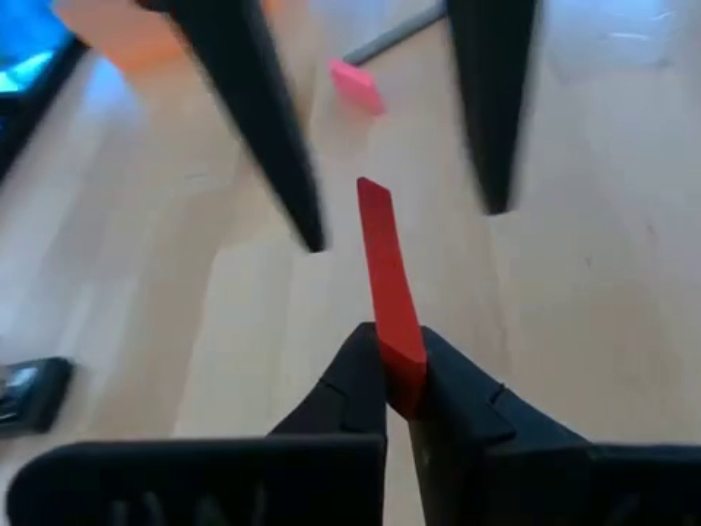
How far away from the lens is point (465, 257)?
0.635 ft

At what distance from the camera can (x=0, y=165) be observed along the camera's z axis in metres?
0.408

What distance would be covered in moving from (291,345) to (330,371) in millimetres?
123

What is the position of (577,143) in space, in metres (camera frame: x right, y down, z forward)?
(0.100, -0.053, 0.206)

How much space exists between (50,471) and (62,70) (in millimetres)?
577

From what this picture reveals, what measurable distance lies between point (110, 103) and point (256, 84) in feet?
1.326

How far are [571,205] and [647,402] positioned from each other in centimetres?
8.2

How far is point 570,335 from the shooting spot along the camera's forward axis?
160mm

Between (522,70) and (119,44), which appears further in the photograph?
(119,44)

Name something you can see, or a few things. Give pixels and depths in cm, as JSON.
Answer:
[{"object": "red stick", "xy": [386, 278], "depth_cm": 10.0}]

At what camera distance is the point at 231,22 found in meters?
0.081

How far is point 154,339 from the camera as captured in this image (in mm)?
232

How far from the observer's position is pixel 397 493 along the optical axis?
150mm

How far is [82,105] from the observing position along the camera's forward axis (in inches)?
17.28

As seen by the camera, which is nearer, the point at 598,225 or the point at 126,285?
the point at 598,225

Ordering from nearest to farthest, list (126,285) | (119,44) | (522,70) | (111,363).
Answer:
(522,70)
(111,363)
(126,285)
(119,44)

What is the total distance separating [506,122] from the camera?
0.086m

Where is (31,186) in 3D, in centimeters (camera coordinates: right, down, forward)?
(-25.4, -6.1, 37.9)
